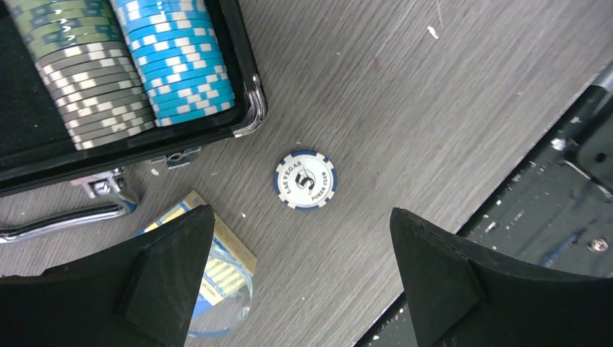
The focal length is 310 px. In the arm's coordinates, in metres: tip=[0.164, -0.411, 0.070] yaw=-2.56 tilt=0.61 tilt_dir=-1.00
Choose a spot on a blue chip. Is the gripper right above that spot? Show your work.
Blue chip: pixel (201, 113)
Going straight down, the gripper lands at: (300, 181)
Error right in the image ≈ -0.045 m
Error up in the image ≈ 0.046 m
Image right, in the arm's axes = (cos(yaw), sin(yaw)) = (cos(-2.56), sin(-2.56)) = (-0.836, -0.549)
Image up, in the arm's axes = (-sin(yaw), cos(yaw)) = (0.549, -0.836)
Move = error right · image right + error up · image up = -0.045 · (-0.836, -0.549) + 0.046 · (0.549, -0.836) = (0.063, -0.014) m
Goal = tip + move = (0.164, -0.411) + (0.063, -0.014) = (0.227, -0.425) m
Length of the move = √(0.063² + (-0.014)²) = 0.065 m
Lined up (within 0.02 m)? 0.065 ≥ 0.02, so no
